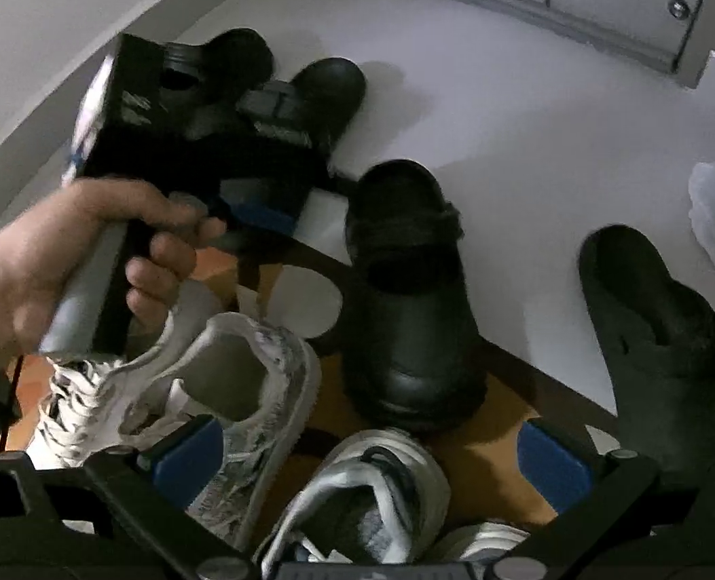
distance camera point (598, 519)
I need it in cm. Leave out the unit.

6.4

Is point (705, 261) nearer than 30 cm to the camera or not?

nope

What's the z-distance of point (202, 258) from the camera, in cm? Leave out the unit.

49.6

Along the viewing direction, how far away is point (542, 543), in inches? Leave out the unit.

2.3

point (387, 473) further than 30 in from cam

nope

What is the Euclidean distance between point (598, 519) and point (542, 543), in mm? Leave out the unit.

12

